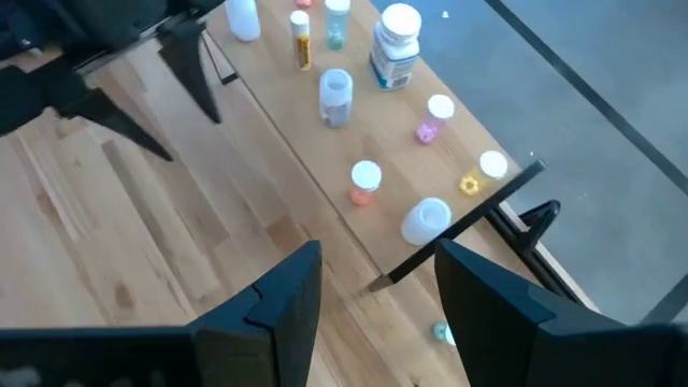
Please say distance from gripper finger tip until the white cap at (492, 160).
A. 25 cm
B. 10 cm
C. 16 cm
D. 41 cm
A.

